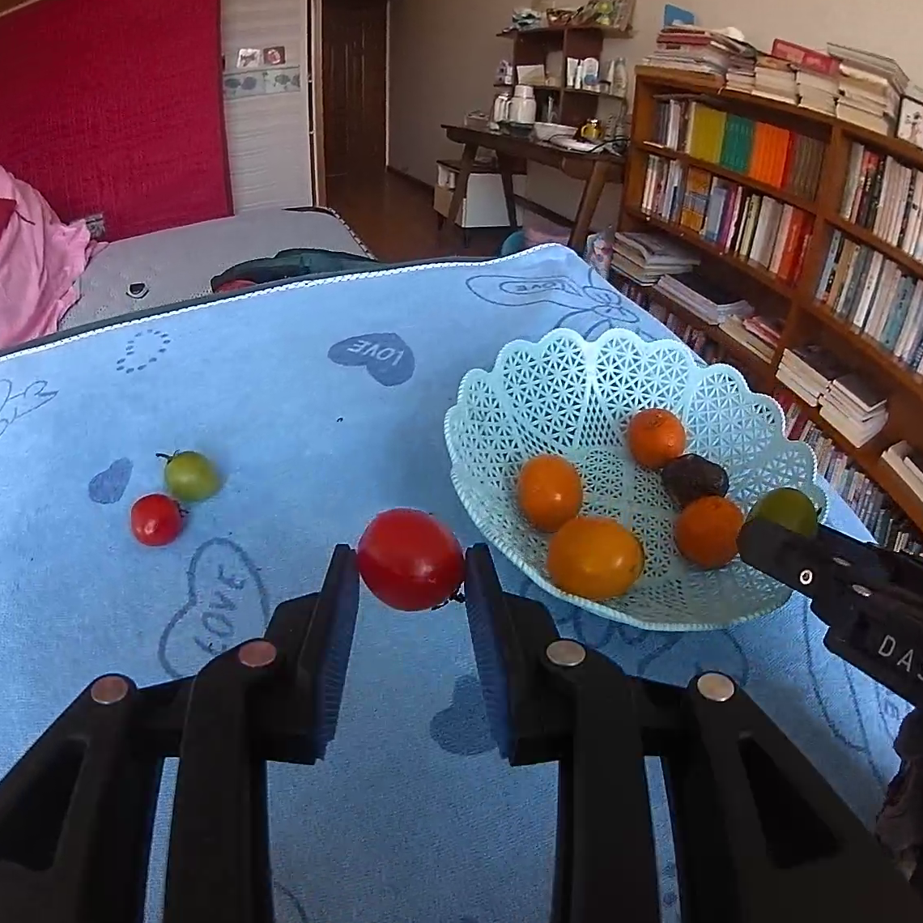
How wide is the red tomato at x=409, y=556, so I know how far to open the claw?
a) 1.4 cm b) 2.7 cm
b

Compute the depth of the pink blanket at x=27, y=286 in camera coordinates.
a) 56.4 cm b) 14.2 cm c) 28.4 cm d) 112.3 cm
d

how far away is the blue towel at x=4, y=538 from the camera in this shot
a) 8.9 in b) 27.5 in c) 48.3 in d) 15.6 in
a

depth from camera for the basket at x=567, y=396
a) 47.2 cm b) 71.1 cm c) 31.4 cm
c

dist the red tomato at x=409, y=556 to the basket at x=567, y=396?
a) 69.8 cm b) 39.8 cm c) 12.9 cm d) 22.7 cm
d

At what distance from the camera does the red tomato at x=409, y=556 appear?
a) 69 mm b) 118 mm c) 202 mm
b

